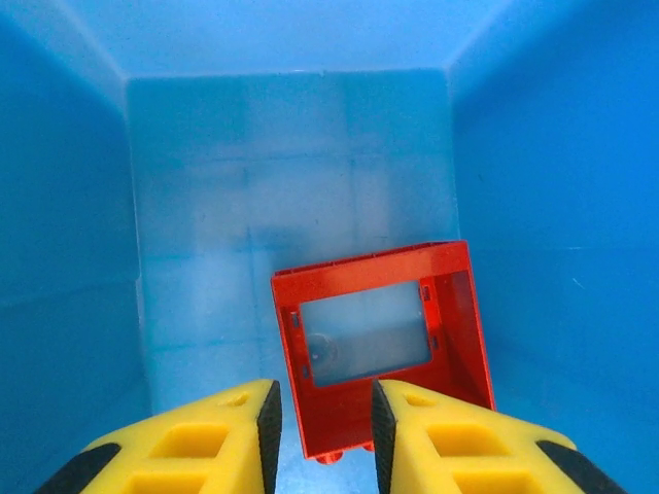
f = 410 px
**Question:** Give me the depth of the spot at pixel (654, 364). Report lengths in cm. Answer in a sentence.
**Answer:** From where the picture was taken, the spot at pixel (654, 364) is about 8.7 centimetres away.

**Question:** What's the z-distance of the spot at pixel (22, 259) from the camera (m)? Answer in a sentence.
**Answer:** The camera sees the spot at pixel (22, 259) at a depth of 0.084 metres.

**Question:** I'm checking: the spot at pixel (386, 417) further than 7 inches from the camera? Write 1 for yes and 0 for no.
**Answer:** 0

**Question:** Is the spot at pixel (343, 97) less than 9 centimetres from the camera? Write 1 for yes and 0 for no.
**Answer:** 0

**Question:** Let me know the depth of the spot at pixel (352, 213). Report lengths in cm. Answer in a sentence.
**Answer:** In camera coordinates, the spot at pixel (352, 213) has a depth of 15.8 centimetres.

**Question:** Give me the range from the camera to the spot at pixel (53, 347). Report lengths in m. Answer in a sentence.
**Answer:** Along the camera's viewing axis, the spot at pixel (53, 347) is 0.091 metres out.

